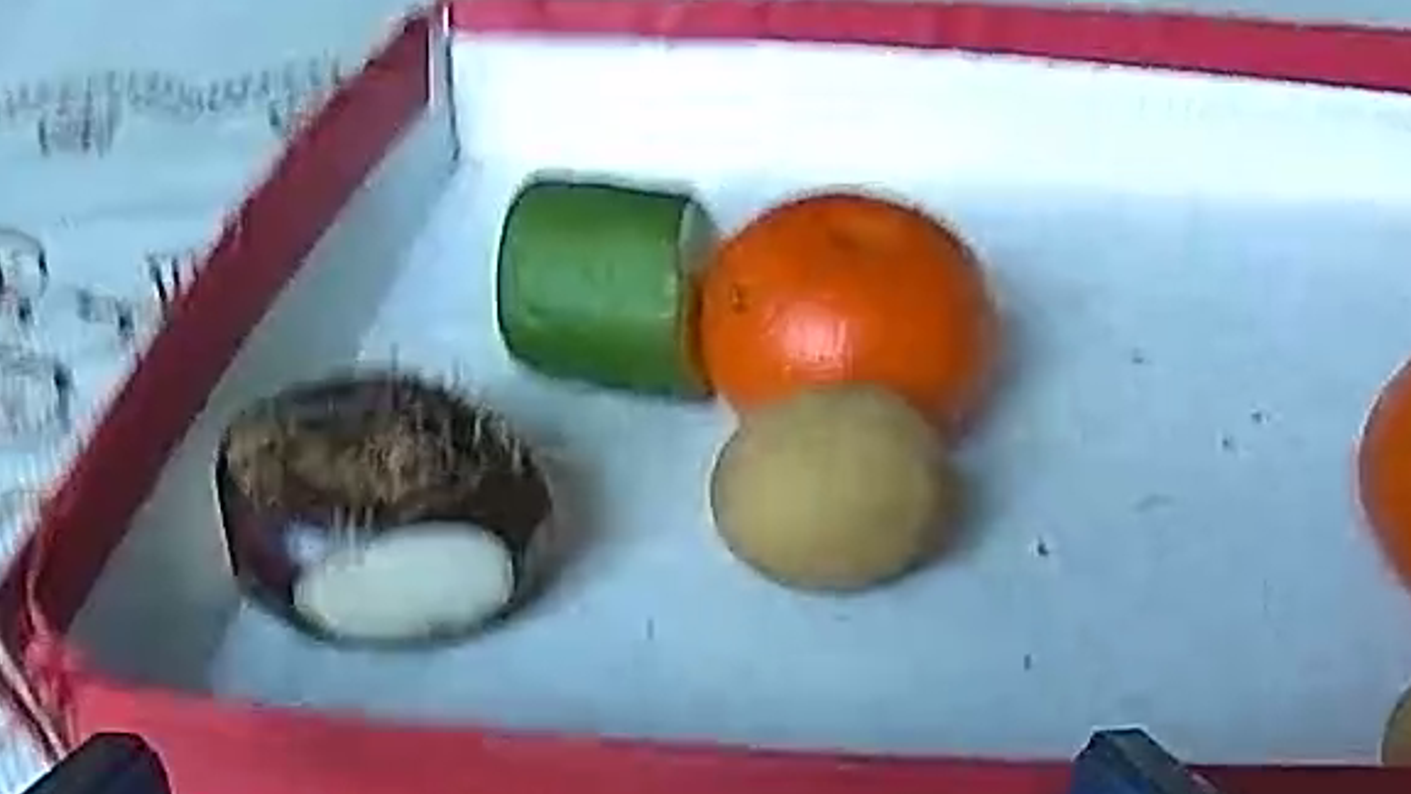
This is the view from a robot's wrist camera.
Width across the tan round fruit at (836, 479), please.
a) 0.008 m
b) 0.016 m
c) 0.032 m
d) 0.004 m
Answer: c)
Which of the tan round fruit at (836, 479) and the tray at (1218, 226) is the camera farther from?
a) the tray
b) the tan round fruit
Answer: a)
